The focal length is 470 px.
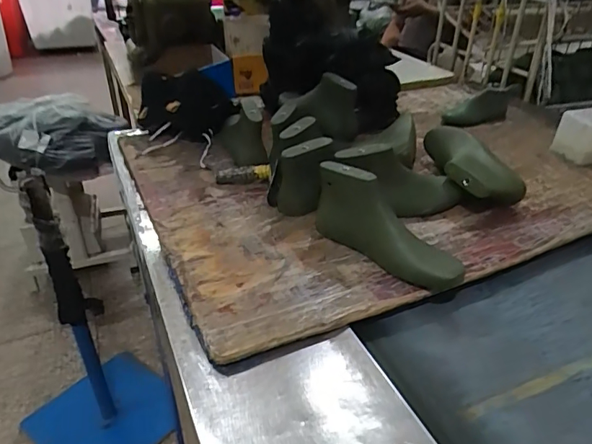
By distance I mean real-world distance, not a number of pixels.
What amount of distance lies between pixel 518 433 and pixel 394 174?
1.572 ft

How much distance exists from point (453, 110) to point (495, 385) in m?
0.842

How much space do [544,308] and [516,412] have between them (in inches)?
8.40

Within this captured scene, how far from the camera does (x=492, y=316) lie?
2.371 feet

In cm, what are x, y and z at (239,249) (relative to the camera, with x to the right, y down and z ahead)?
(-9.7, 4.6, 80.3)

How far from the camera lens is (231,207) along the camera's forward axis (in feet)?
3.004

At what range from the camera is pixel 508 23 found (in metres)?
1.441

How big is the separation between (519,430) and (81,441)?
1.152 m

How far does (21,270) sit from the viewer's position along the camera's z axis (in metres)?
1.823

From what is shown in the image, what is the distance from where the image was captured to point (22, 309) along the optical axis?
1699 millimetres

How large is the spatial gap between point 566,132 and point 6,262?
198.4 cm

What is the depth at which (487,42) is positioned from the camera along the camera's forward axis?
151.0cm

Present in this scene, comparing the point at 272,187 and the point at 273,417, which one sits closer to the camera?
the point at 273,417

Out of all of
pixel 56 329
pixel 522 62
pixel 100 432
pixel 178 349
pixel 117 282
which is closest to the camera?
pixel 178 349

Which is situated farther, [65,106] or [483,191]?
[65,106]

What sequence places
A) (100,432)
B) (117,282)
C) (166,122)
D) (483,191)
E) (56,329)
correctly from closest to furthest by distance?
(483,191)
(166,122)
(100,432)
(56,329)
(117,282)

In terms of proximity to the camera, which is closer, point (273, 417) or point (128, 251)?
point (273, 417)

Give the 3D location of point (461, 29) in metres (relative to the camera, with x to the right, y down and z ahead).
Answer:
(0.556, -0.650, 1.585)

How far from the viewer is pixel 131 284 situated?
1835mm

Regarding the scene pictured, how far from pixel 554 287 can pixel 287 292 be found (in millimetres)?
445

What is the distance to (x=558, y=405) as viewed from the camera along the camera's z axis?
593mm

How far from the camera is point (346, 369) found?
60.6cm

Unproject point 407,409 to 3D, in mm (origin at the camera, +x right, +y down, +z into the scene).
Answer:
(129, 218, 547)
